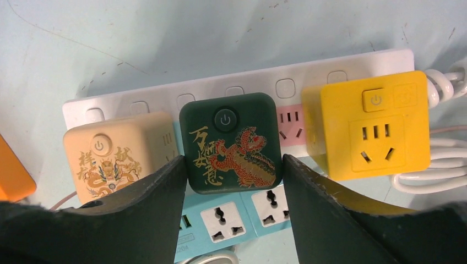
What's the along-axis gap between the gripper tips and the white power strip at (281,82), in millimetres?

73 mm

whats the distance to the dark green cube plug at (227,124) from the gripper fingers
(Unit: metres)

0.027 m

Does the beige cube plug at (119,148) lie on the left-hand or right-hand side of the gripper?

left

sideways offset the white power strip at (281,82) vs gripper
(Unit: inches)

right 1.5 in

